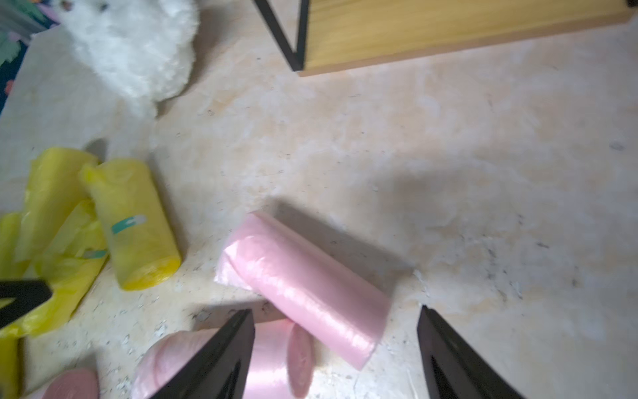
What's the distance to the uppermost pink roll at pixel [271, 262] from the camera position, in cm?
The camera is 16.9 centimetres from the uppermost pink roll at pixel [271, 262].
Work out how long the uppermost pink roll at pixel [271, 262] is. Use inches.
5.1 inches end to end.
